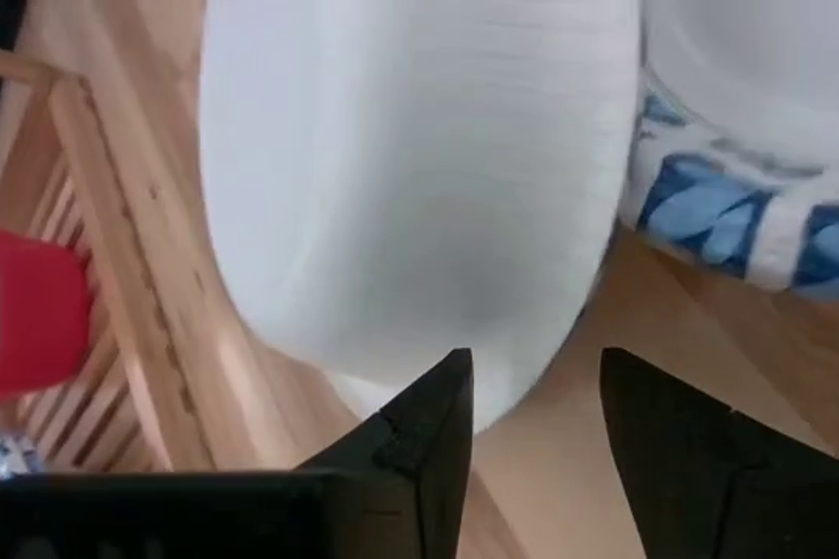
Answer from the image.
Q1. How far sideways must you move the gripper to be aligned with the red plastic bowl at (42, 292) (m)?
A1. The horizontal offset in the image from the tool tip to the red plastic bowl at (42, 292) is 0.290 m left.

Q2. What depth does the camera see the red plastic bowl at (42, 292) at (m)?
A2. The depth at the red plastic bowl at (42, 292) is 0.310 m.

